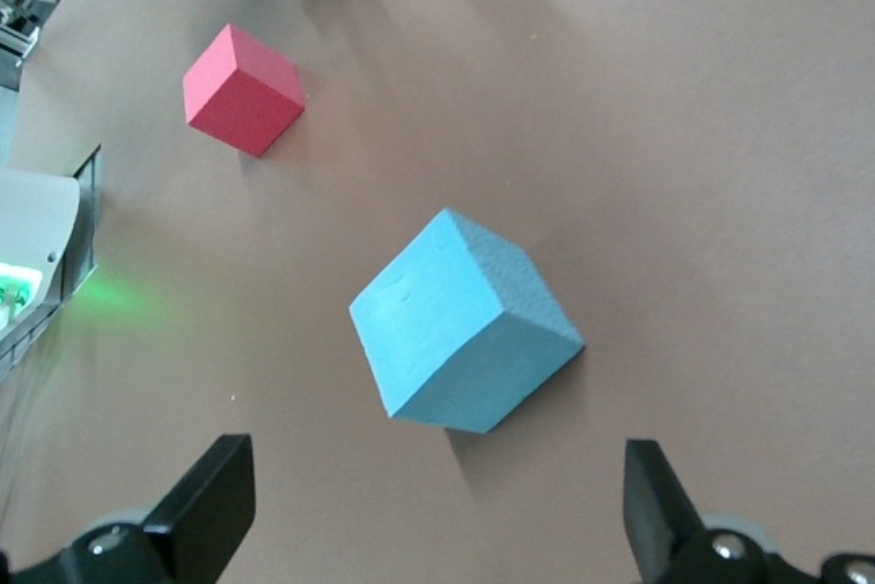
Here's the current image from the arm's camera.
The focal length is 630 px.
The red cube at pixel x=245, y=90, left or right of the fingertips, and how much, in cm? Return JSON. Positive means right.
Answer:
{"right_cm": -15.6}
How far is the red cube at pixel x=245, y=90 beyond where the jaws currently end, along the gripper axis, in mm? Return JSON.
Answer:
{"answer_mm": 297}
